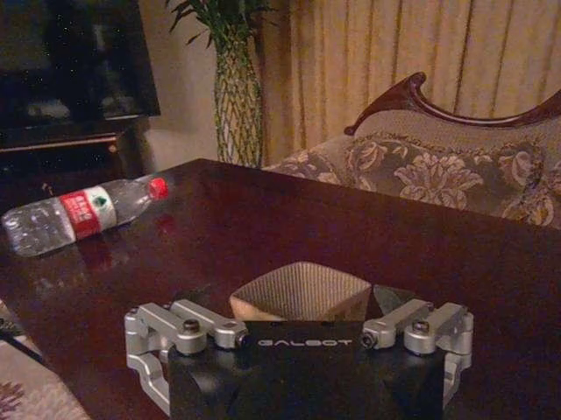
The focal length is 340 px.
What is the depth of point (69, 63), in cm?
198.4
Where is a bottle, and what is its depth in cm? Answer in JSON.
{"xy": [41, 227], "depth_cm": 42.9}
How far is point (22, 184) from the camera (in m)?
2.098
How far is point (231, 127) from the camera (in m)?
2.226
